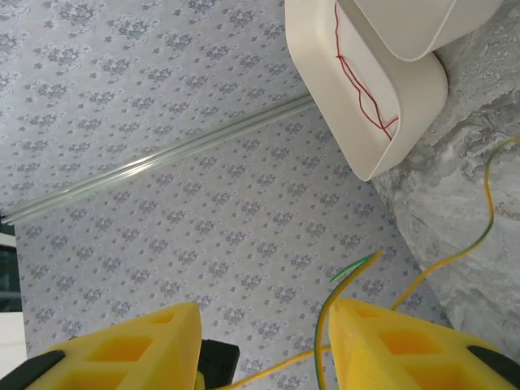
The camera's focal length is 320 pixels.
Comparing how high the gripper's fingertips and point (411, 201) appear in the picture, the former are lower.
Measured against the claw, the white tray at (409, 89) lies right.
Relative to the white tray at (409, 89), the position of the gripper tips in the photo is lower.
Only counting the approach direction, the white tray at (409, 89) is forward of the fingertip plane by 308mm.
